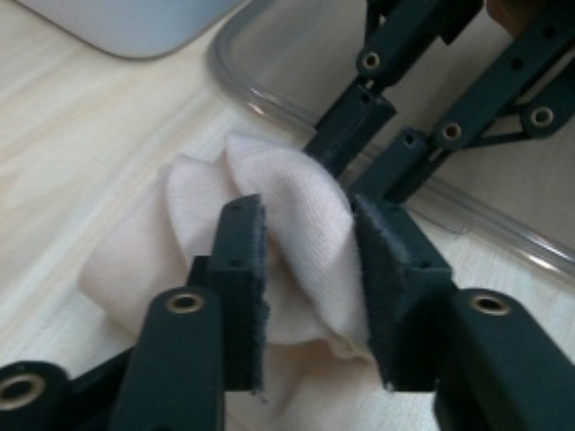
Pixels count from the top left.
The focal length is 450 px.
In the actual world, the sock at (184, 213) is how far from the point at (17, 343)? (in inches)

That's roughly 3.1 in.

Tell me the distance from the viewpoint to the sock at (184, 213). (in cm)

I'd say 9.9 cm.

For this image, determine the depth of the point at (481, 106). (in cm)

Its depth is about 12.5 cm.

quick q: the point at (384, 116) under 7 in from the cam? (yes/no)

yes

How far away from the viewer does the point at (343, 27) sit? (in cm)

Approximately 23.0 cm.

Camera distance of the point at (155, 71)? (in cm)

That's 19.8 cm.

